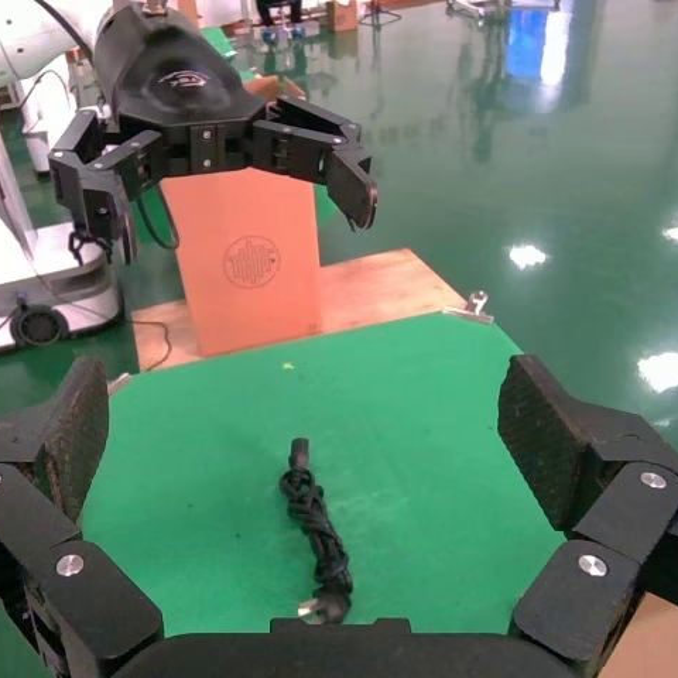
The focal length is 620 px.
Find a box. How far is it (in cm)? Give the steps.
Position in the image: (245, 219)
Opposite edges: (179, 269), (317, 242)
Apparent size = sqrt((317 - 179)^2 + (269 - 242)^2) = 141 px
True size: about 37.6 cm
Depth = focal length * true size / apparent size = 620 * 37.6 / 141 = 165.3 cm
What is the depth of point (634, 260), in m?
2.020
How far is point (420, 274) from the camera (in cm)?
202.9
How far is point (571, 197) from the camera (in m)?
2.400
